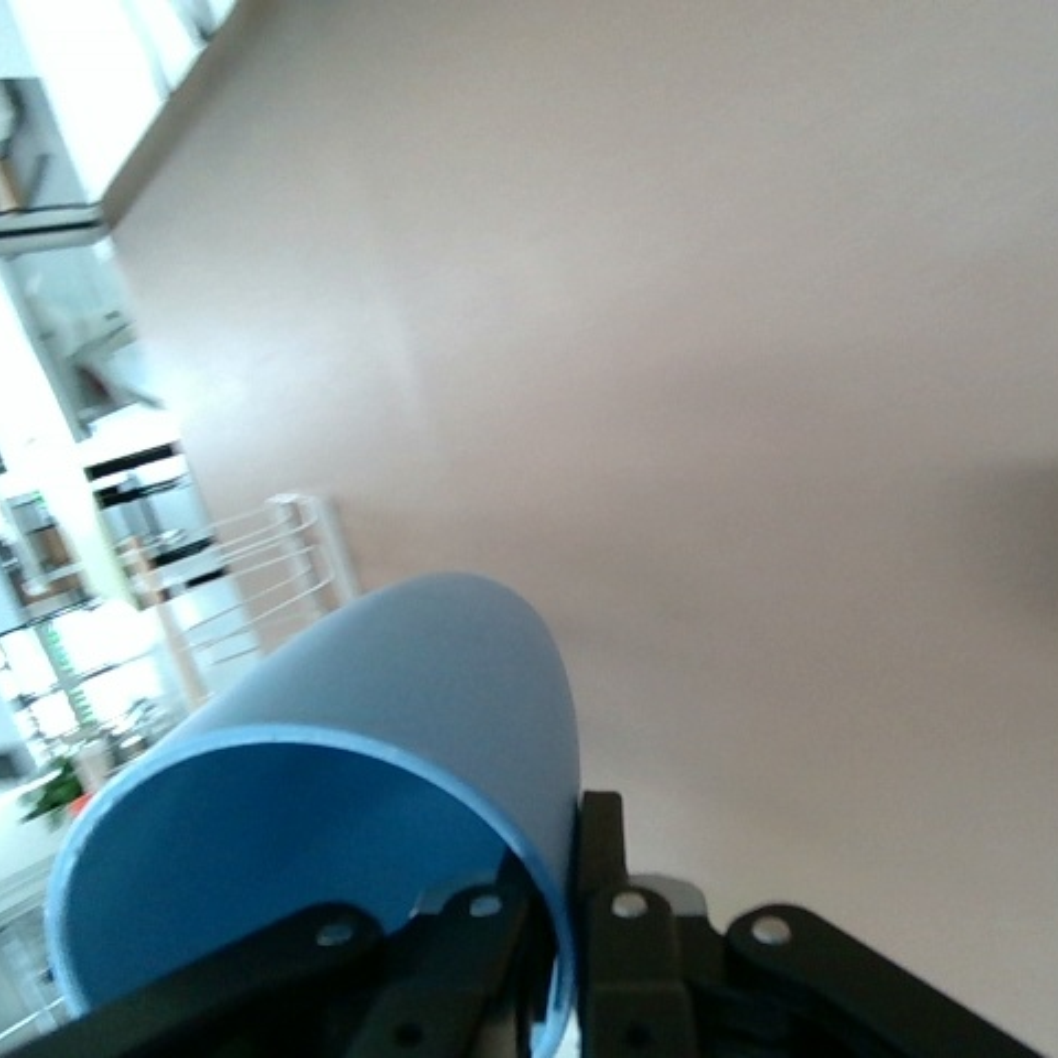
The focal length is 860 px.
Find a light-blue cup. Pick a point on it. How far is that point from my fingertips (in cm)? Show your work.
Where the fingertips would meet: at (579, 843), depth ~ 16.4 cm
Light-blue cup: at (397, 750), depth ~ 12.0 cm
Forward = object depth - fingertip depth = 12.0 - 16.4 = -4.4 cm
Right of the fingertips ~ -2.3 cm
Down from the fingertips ~ -2.9 cm
Total distance = sqrt(forward**2 + right**2 + down**2) = sqrt((-4.4)**2 + (-2.3)**2 + (-2.9)**2) = 5.7 cm
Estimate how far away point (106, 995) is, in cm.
12.9
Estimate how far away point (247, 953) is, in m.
0.11
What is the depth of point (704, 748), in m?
0.55
